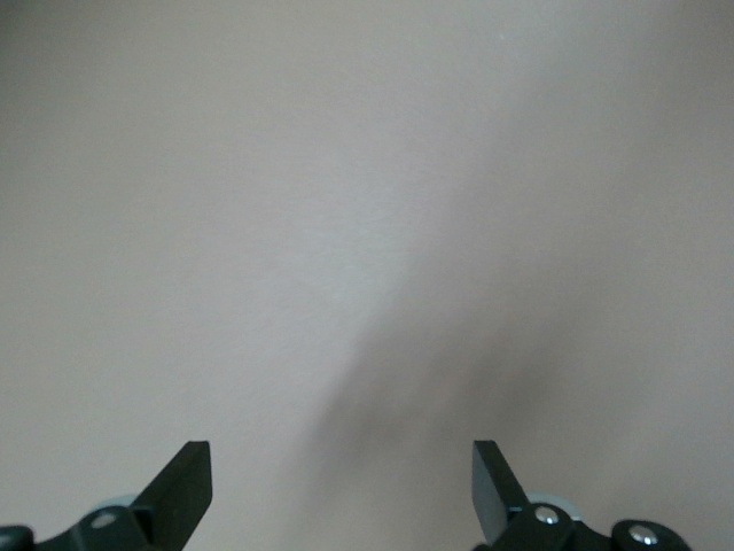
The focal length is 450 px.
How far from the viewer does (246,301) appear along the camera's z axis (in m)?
0.258

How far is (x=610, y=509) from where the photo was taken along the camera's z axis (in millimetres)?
247

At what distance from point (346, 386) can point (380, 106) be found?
0.162 meters

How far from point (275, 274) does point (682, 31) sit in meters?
0.271

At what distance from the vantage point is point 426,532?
25.3 cm

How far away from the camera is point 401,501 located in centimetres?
25.4

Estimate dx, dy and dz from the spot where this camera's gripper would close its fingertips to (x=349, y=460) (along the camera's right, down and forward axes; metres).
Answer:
(-0.002, 0.042, 0.091)

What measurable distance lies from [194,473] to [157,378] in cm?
14.3

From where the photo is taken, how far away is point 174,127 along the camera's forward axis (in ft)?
0.851

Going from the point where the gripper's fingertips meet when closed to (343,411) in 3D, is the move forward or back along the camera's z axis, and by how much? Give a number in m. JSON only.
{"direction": "forward", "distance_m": 0.092}

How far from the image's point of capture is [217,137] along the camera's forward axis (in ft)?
0.848

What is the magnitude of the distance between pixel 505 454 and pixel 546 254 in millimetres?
116

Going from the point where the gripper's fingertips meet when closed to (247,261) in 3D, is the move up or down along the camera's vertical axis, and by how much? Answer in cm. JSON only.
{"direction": "up", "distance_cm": 7.3}

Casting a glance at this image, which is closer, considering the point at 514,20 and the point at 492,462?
the point at 492,462

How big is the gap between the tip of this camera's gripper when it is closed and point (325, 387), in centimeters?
9.4

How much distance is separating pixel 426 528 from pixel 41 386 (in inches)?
9.50

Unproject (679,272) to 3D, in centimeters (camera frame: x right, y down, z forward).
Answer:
(17.6, -0.4, 25.1)

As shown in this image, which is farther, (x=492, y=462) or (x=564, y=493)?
(x=564, y=493)

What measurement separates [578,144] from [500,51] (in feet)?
0.229

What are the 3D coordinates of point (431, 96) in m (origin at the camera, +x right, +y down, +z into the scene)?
(0.035, -0.106, 0.255)

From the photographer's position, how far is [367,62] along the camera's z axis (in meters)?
0.255

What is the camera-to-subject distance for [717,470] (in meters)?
0.245

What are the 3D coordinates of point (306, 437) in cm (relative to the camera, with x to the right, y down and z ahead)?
(-3.7, 9.1, 25.7)

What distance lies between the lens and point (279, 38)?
10.11 inches

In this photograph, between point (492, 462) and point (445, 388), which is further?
point (445, 388)
